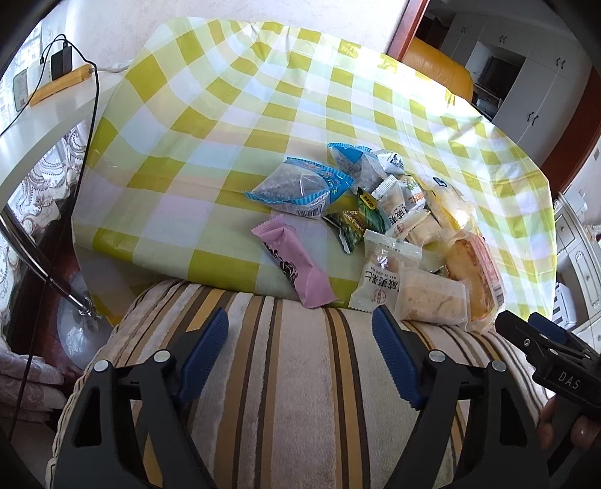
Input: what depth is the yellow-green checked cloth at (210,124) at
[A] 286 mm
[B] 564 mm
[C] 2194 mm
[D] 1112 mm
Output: A
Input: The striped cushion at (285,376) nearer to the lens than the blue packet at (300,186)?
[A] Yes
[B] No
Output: A
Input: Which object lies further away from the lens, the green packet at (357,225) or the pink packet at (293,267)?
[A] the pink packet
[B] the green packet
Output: B
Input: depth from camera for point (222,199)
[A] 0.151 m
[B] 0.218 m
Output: B
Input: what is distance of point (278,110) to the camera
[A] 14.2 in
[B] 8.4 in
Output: A
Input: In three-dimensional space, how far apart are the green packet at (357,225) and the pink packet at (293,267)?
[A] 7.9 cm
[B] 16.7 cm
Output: A
